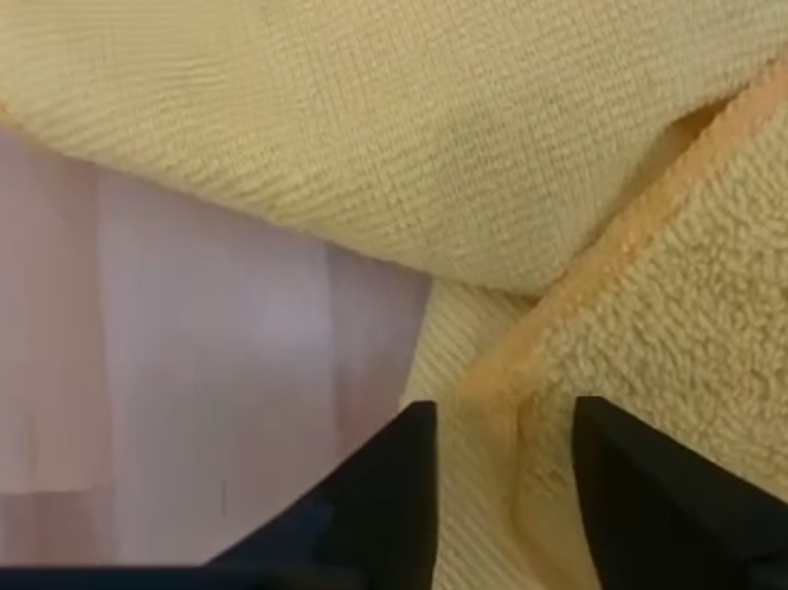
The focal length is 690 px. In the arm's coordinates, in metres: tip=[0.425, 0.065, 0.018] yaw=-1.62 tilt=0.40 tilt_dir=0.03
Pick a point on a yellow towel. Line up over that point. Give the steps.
Yellow towel: at (424, 88)
Spot straight below the gripper: (501, 427)
Error right in the image ≈ -0.012 m
Error up in the image ≈ 0.054 m
Image right, in the arm's axes = (cos(yaw), sin(yaw)) = (cos(-1.62), sin(-1.62)) = (-0.049, -0.999)
Image up, in the arm's axes = (-sin(yaw), cos(yaw)) = (0.999, -0.049)
Move = error right · image right + error up · image up = -0.012 · (-0.049, -0.999) + 0.054 · (0.999, -0.049) = (0.055, 0.009) m
Target = tip + move = (0.425, 0.065) + (0.055, 0.009) = (0.480, 0.074) m
Distance to move = √(0.055² + 0.009²) = 0.056 m
Lined up before moving (within 0.02 m)? 0.056 ≥ 0.02, so no
